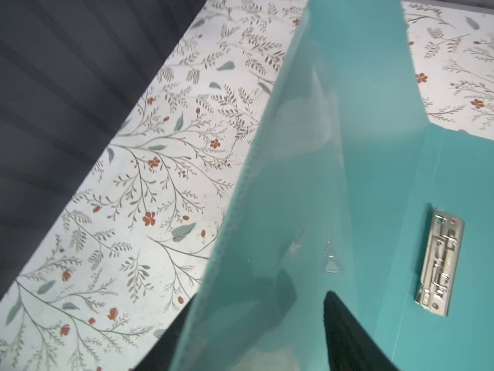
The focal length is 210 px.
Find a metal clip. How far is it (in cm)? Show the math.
Position in the image: (435, 290)
Edge pixels: (430, 311), (450, 214)
Apparent span = sqrt((450 - 430)**2 + (311 - 214)**2) = 99 px
Actual span ~ 9.4 cm
Distance from the camera = focal length * actual span / apparent span = 210 * 9.4 / 99 = 19.9 cm
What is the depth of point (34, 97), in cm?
26.0
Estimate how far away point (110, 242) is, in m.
0.264
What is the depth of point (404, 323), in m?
0.199
